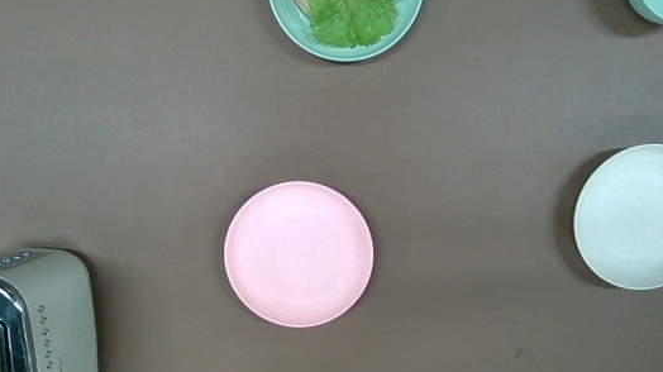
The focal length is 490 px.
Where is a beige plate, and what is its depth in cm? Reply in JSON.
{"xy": [642, 218], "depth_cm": 66.2}
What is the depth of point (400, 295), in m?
0.691
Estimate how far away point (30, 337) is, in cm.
51.9
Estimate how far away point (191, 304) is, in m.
0.690
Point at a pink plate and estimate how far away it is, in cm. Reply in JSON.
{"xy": [297, 252], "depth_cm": 67.7}
